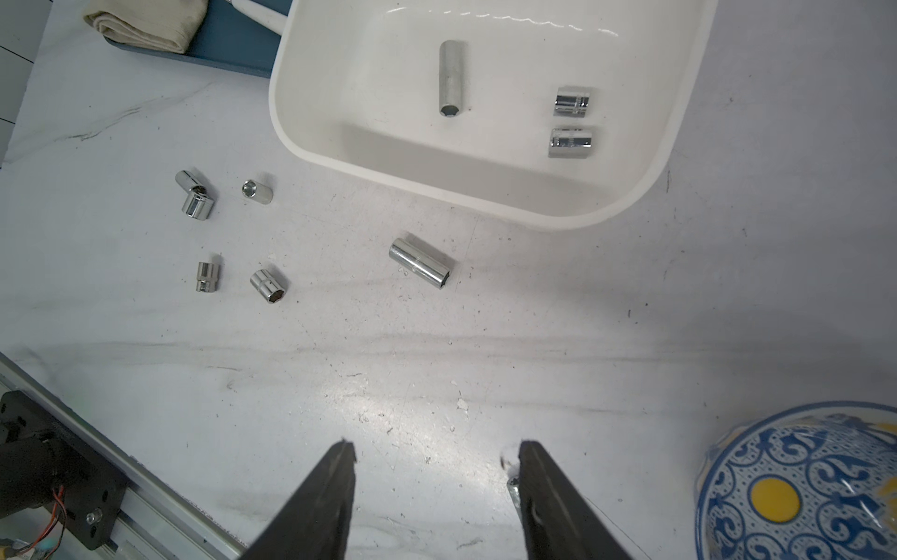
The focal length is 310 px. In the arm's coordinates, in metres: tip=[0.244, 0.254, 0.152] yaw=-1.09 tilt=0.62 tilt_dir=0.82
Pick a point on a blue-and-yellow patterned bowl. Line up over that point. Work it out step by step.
Blue-and-yellow patterned bowl: pixel (799, 475)
Where the gripper would land: (485, 378)
Offset right in the image ≈ 0.176 m
Offset up in the image ≈ -0.040 m
Image right, in the arm's axes = (cos(yaw), sin(yaw)) = (cos(-1.09), sin(-1.09)) = (0.462, -0.887)
Image up, in the arm's axes = (-sin(yaw), cos(yaw)) = (0.887, 0.462)
Move = offset right × image right + offset up × image up = 0.176 × (0.462, -0.887) + (-0.040) × (0.887, 0.462) = (0.046, -0.175) m
New position = tip + move = (0.244, 0.254) + (0.046, -0.175) = (0.290, 0.079) m
Distance to move = √(0.046² + (-0.175)²) = 0.181 m
Already lined up (within 0.02 m)? 0.181 ≥ 0.02, so no
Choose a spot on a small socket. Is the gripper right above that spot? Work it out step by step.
Small socket: pixel (263, 281)
Where the gripper would land: (485, 378)
Offset right in the image ≈ -0.185 m
Offset up in the image ≈ 0.069 m
Image right, in the arm's axes = (cos(yaw), sin(yaw)) = (cos(-1.09), sin(-1.09)) = (0.462, -0.887)
Image up, in the arm's axes = (-sin(yaw), cos(yaw)) = (0.887, 0.462)
Move = offset right × image right + offset up × image up = -0.185 × (0.462, -0.887) + 0.069 × (0.887, 0.462) = (-0.024, 0.196) m
New position = tip + move = (0.244, 0.254) + (-0.024, 0.196) = (0.220, 0.450) m
Distance to move = √((-0.024)² + 0.196²) = 0.197 m
Lined up (within 0.02 m)? 0.197 ≥ 0.02, so no
